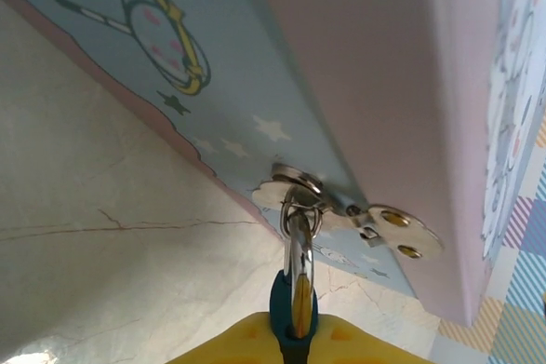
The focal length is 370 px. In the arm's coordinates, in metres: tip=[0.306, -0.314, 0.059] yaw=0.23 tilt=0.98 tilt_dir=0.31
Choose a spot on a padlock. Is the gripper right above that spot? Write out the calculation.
Padlock: at (295, 329)
Spot straight below the gripper: (186, 287)
Gap right in the image ≈ -0.008 m, ignoring height (the point only appears right of the landing spot because of the viewpoint)
Gap up in the image ≈ 0.011 m, ignoring height (the point only appears below the landing spot because of the viewpoint)
Image right, in the arm's axes = (cos(yaw), sin(yaw)) = (cos(0.23), sin(0.23)) = (0.974, 0.228)
Image up, in the arm's axes = (-sin(yaw), cos(yaw)) = (-0.228, 0.974)
Move = gap right · image right + gap up · image up = -0.008 · (0.974, 0.228) + 0.011 · (-0.228, 0.974) = (-0.010, 0.009) m
Goal = tip + move = (0.306, -0.314) + (-0.010, 0.009) = (0.296, -0.305) m
Length of the move = √((-0.010)² + 0.009²) = 0.013 m
Lined up (within 0.02 m)? 0.013 < 0.02, so yes
